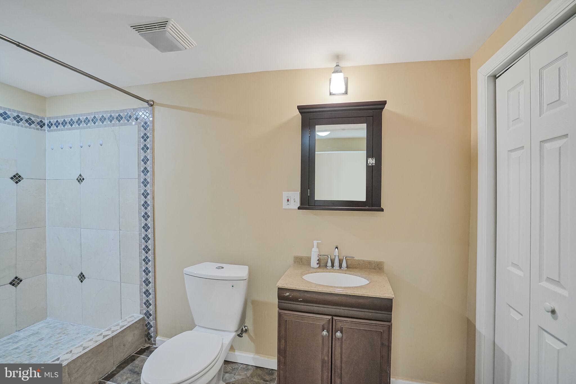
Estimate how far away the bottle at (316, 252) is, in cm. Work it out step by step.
Opposite edges: (316, 240), (314, 268)
True size ≈ 19.6 cm
Size in pixels = √((316 - 314)² + (268 - 240)²) = 28 px
Focal length ≈ 260 px
Distance from the camera = focal length · true size / size in pixels = 260 · 19.6 / 28 = 182.0 cm
